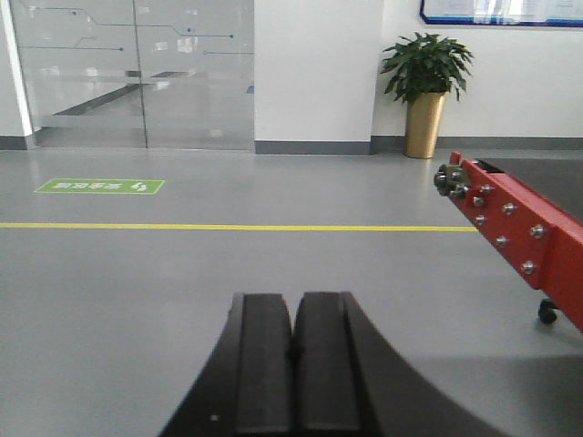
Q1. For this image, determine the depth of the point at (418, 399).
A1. 8.6 cm

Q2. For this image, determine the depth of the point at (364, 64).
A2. 342.7 cm

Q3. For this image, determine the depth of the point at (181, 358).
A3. 140.0 cm

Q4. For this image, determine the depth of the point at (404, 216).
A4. 248.3 cm

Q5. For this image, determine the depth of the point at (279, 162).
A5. 338.8 cm

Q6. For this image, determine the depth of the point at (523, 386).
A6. 132.2 cm

